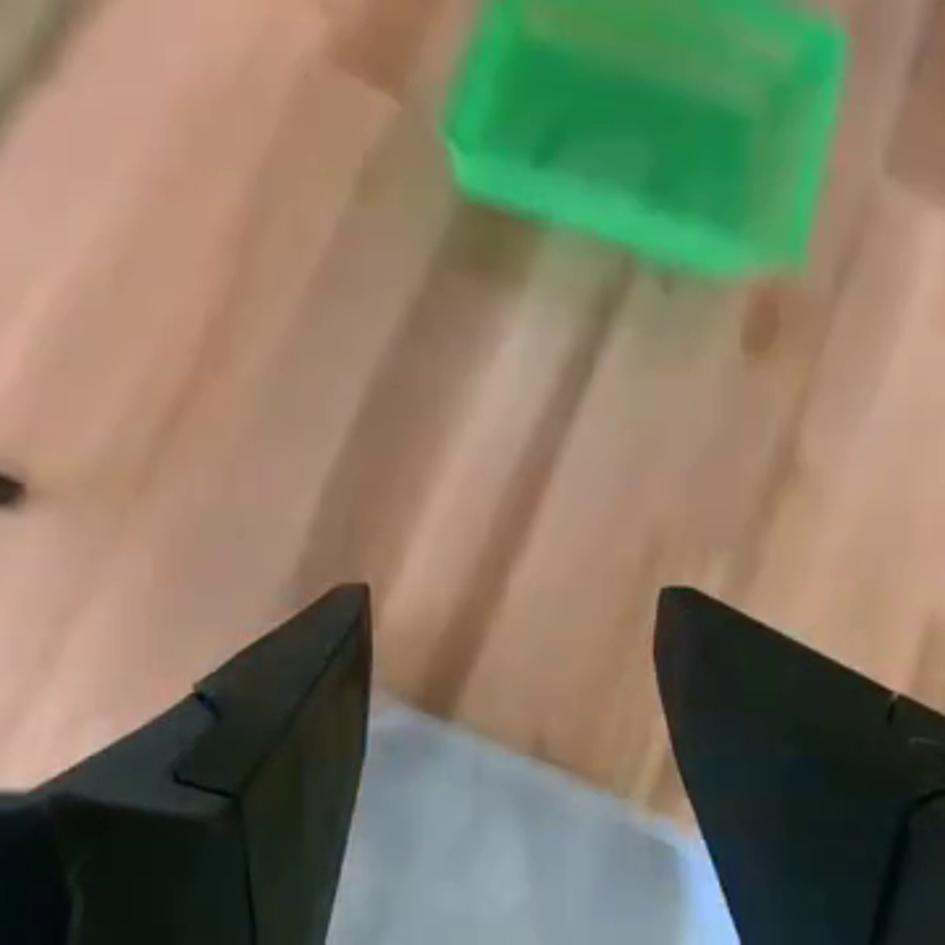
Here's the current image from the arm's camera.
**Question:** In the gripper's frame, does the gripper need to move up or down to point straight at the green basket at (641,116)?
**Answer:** up

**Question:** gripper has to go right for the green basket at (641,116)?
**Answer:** yep

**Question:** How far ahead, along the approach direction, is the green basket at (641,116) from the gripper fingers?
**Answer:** 34.1 centimeters

